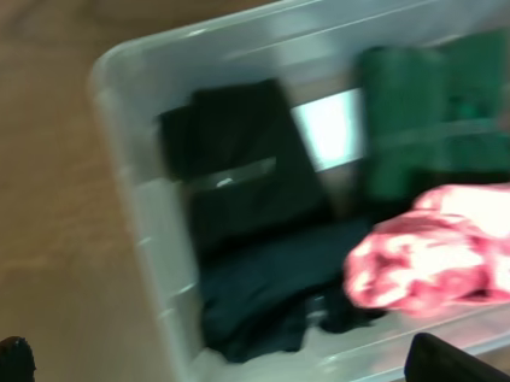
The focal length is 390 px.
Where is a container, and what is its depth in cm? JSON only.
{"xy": [293, 41], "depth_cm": 31.5}
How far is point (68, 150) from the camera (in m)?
0.405
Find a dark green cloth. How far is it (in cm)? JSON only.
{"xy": [432, 88], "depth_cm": 34.0}
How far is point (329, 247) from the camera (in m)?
0.322
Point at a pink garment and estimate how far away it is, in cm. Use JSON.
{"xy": [488, 241], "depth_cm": 29.9}
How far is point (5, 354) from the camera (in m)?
0.083
